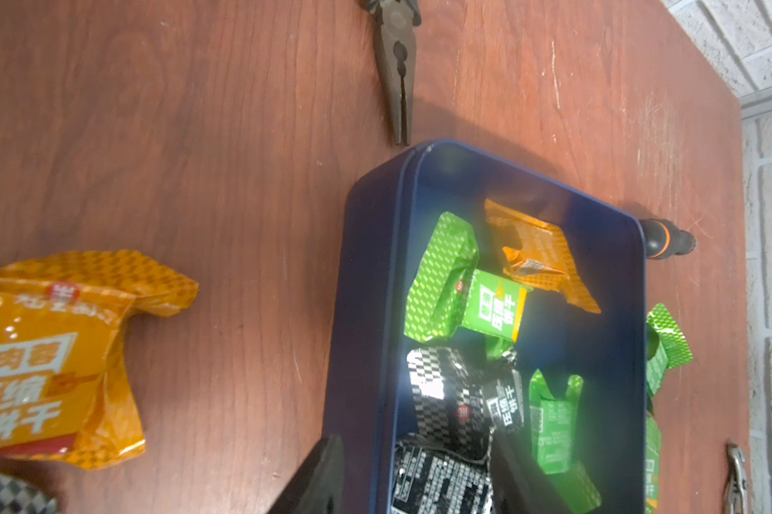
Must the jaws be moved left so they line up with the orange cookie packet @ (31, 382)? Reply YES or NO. YES.
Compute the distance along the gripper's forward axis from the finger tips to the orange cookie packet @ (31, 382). Around 0.5 centimeters to go.
